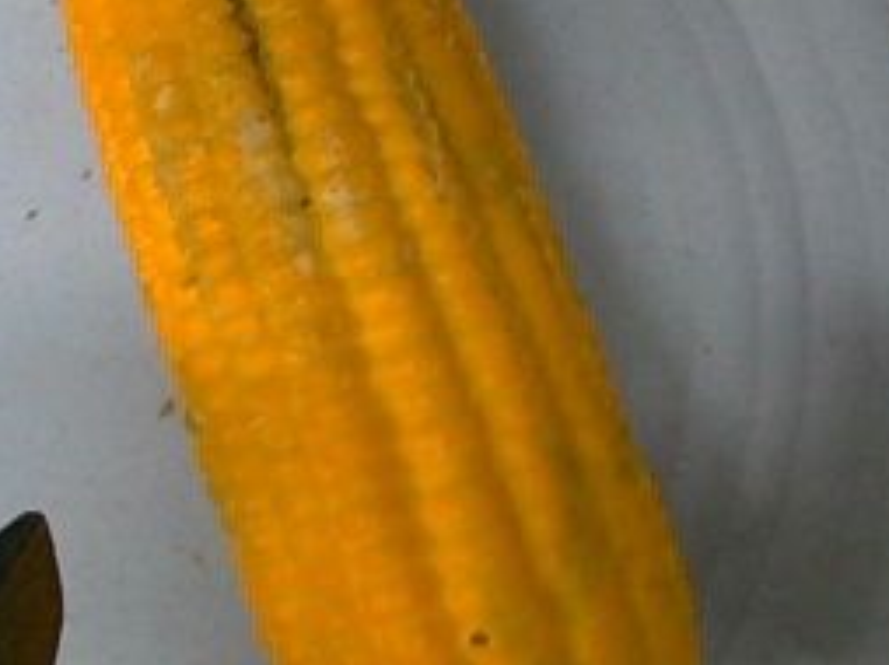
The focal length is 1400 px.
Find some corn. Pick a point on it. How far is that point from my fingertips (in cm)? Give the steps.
Where the fingertips would meet: at (604, 550), depth ≈ 10.0 cm
Corn: at (337, 187), depth ≈ 14.5 cm
Ahead = object depth - fingertip depth = 14.5 - 10.0 = 4.5 cm
Right of the fingertips ≈ -2.4 cm
Down from the fingertips ≈ -2.8 cm
Distance = √(ahead² + right² + down²) = √(4.5² + (-2.4)² + (-2.8)²) = 5.8 cm
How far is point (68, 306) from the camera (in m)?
0.19
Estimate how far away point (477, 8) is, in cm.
19.9
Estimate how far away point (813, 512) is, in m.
0.18
